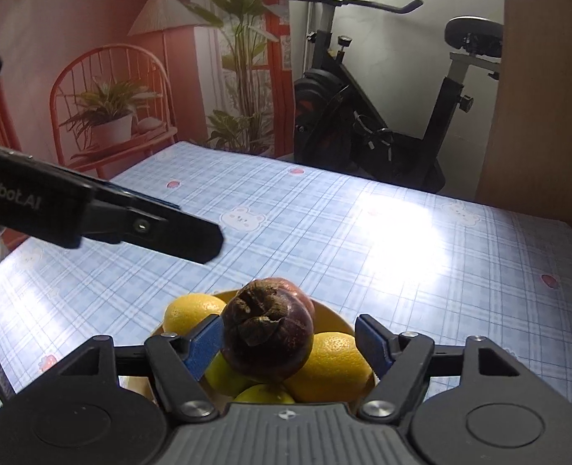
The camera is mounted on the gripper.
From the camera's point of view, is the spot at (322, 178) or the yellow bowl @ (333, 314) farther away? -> spot at (322, 178)
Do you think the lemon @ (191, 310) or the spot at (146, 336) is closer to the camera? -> lemon @ (191, 310)
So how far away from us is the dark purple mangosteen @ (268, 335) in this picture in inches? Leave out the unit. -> 5.3
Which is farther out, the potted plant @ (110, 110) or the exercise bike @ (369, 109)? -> exercise bike
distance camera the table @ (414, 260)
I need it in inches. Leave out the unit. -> 13.6
